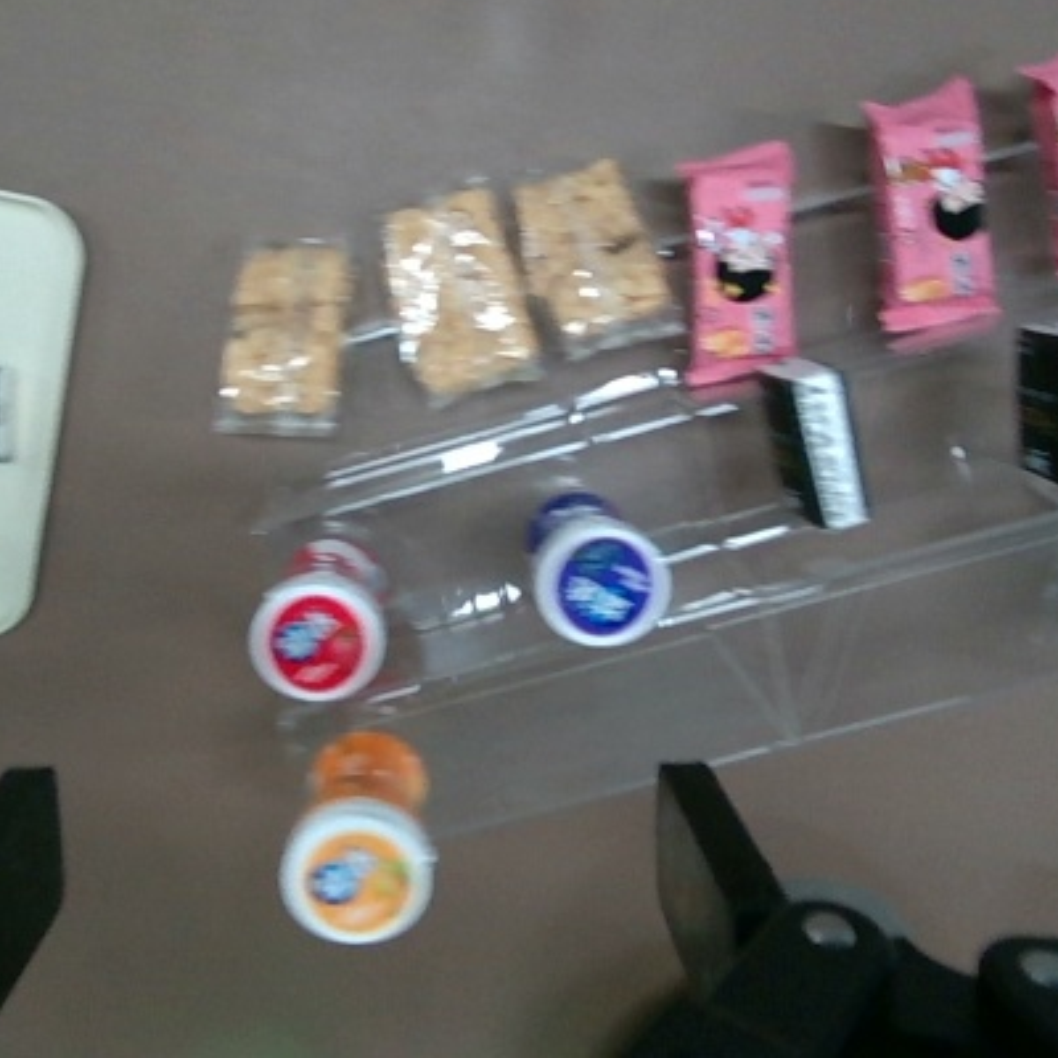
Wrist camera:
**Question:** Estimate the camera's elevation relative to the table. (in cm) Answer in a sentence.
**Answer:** It's 59.9 centimetres up.

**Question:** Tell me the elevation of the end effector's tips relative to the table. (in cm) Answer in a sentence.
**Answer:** The drop is 45.3 centimetres.

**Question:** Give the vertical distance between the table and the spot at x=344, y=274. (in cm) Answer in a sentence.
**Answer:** It's 2.5 centimetres up.

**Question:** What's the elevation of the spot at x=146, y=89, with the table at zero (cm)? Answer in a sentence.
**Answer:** It's 0.0 centimetres up.

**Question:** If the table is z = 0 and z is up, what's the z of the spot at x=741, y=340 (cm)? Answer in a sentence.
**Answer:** Its height is 6.5 centimetres.

